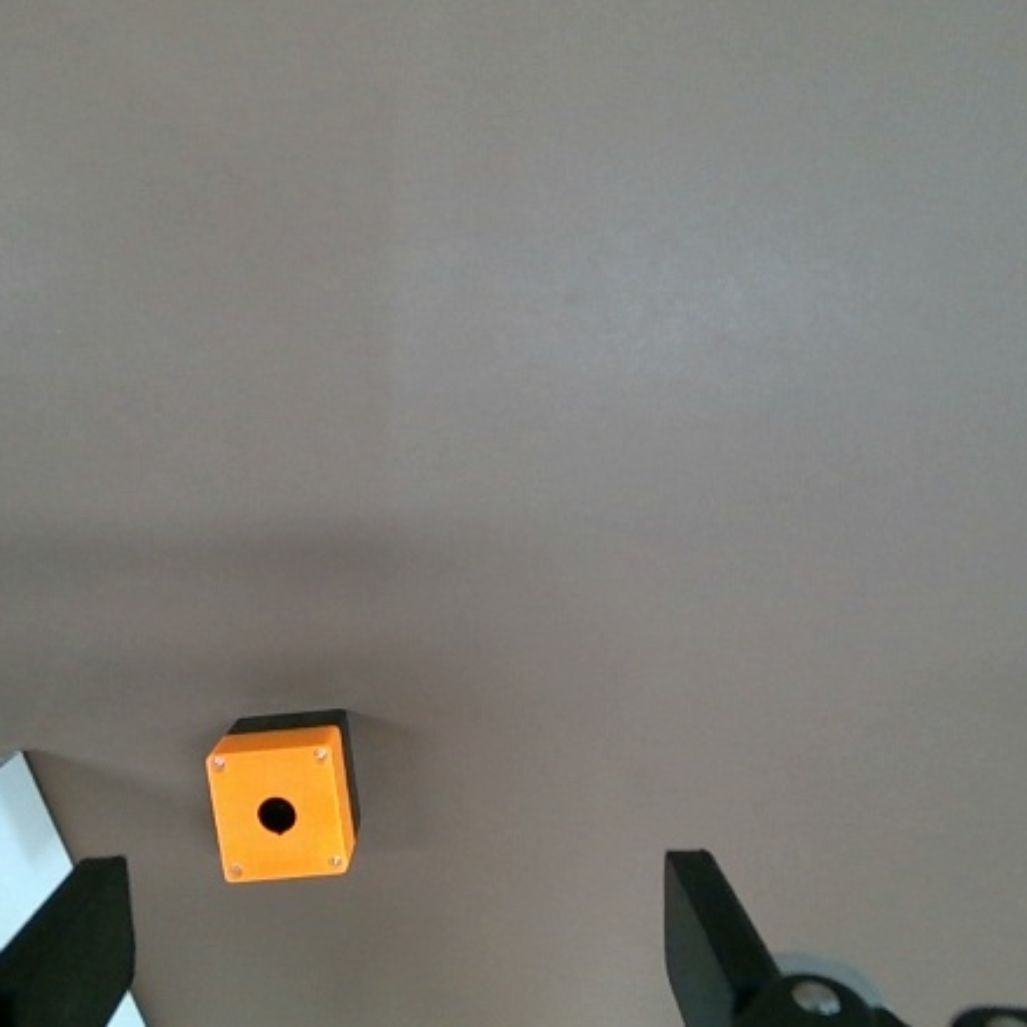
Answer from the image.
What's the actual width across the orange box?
Something like 0.079m.
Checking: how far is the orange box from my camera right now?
0.506m from the camera.
